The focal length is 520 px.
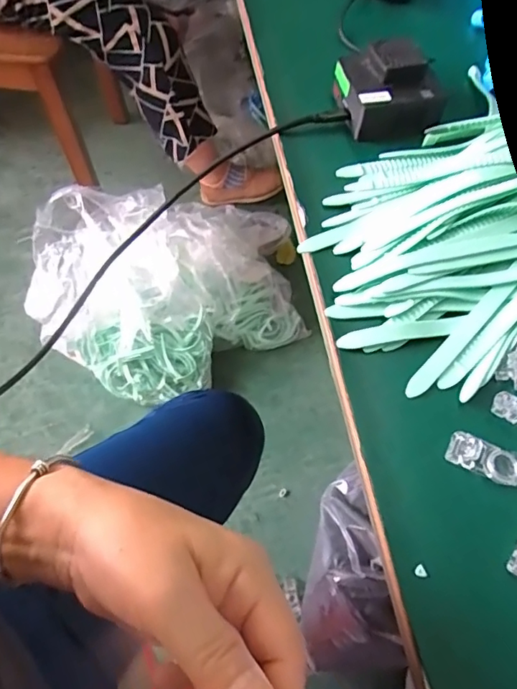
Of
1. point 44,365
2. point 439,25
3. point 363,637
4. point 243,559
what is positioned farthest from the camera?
point 44,365

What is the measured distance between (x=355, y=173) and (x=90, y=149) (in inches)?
51.34

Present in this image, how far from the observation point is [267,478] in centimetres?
104.2

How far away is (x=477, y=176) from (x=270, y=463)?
77.1cm

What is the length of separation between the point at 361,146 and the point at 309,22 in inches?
21.48

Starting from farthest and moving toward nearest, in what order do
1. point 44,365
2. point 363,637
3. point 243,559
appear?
1. point 44,365
2. point 363,637
3. point 243,559

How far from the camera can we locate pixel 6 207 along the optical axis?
1.311 meters

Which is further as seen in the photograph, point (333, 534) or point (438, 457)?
point (333, 534)

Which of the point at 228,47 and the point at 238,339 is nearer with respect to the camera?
the point at 238,339

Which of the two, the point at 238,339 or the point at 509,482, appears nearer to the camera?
the point at 509,482

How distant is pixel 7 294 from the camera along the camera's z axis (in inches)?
47.62

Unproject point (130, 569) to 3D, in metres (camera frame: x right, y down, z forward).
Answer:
(-0.048, 0.085, 0.195)

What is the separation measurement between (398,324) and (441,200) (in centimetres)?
11.0

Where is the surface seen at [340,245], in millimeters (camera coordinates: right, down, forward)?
(60, -73, 379)

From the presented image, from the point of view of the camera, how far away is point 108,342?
112.3cm

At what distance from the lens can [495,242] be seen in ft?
1.223

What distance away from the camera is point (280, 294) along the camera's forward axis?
1197 mm

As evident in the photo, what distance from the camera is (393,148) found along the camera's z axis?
433 millimetres

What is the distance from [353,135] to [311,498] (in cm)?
76.5

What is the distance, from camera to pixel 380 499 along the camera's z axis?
0.313m

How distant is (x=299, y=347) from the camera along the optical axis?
46.53 inches

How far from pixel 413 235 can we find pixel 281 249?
918 mm

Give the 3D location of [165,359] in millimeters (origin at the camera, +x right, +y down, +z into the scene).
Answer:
(-195, 31, 1087)
